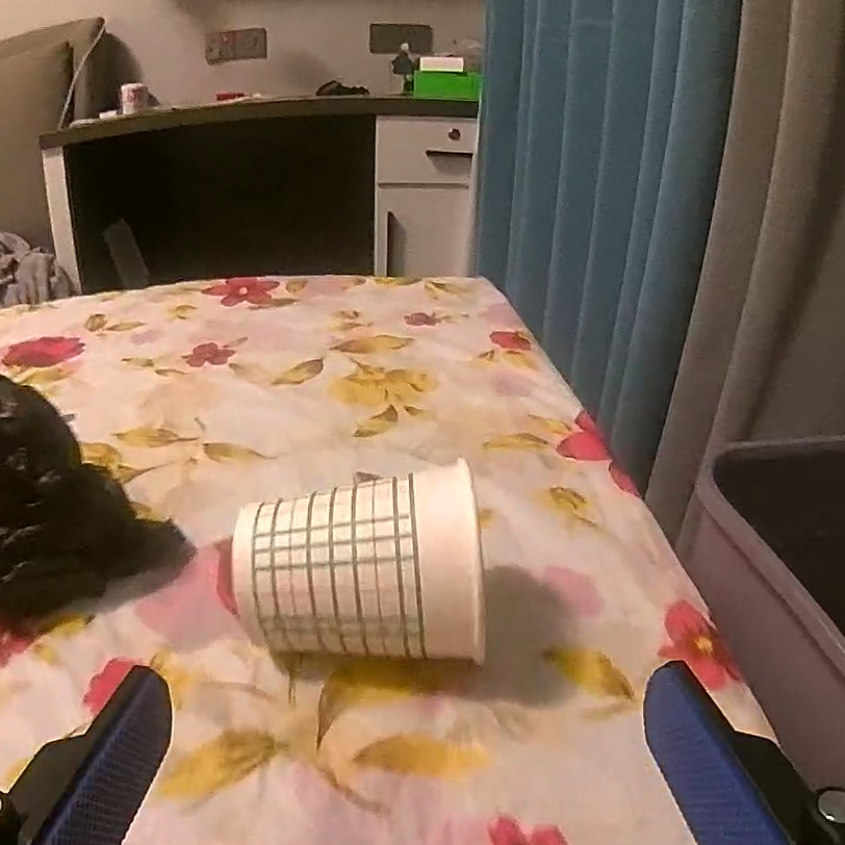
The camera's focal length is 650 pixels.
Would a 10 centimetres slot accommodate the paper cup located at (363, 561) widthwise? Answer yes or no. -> yes
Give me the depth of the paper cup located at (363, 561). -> The camera is 194 millimetres from the paper cup located at (363, 561).
